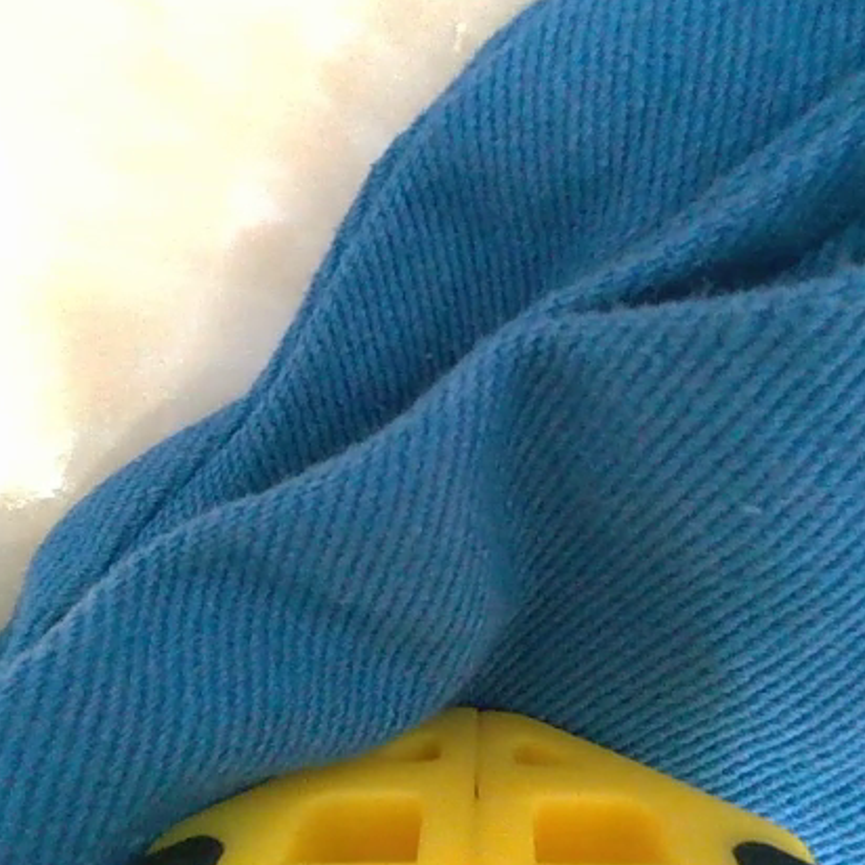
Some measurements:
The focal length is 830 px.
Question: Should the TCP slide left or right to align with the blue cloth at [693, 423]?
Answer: Right

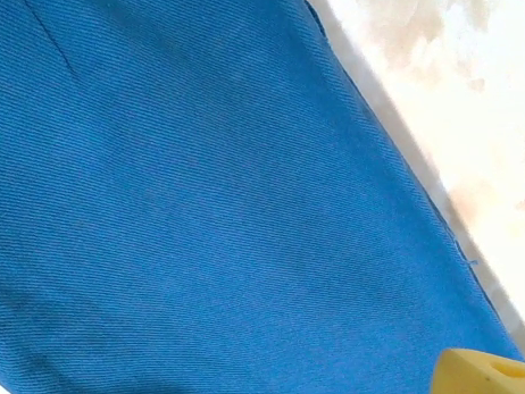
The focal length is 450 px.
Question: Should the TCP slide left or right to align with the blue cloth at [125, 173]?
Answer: Left

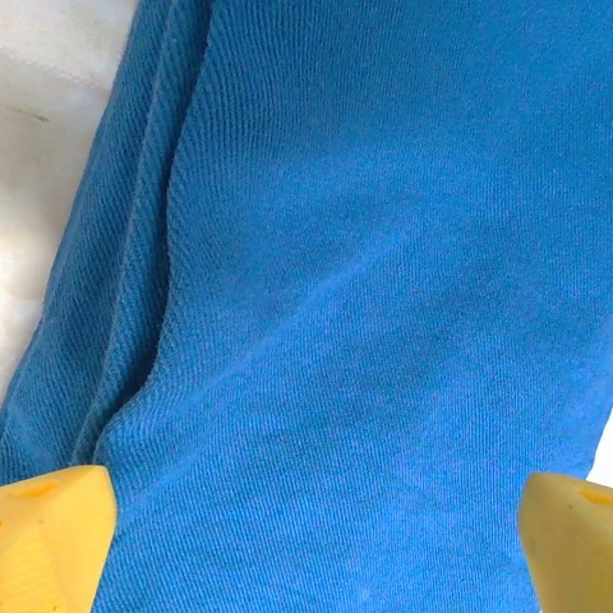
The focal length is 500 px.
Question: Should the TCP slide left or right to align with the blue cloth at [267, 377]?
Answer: Left

